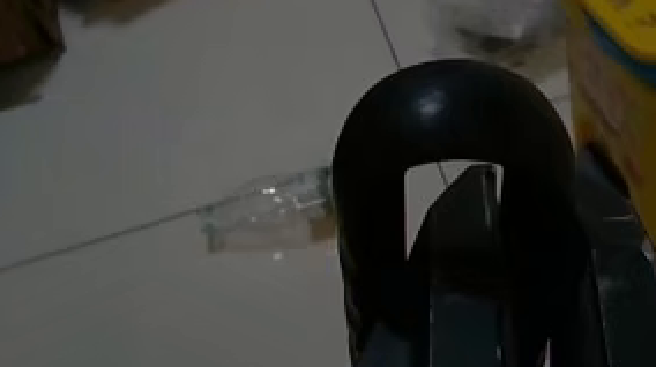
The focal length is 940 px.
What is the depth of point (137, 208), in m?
0.979
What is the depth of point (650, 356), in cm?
7.3
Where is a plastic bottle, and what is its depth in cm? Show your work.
Position in the image: (282, 211)
Edges: (261, 181), (274, 247)
Size in pixels = √((274 − 261)² + (247 − 181)²) = 67 px
True size ≈ 7.2 cm
Depth = focal length × true size / size in pixels = 940 × 7.2 / 67 = 101.0 cm
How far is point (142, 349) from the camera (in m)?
0.872
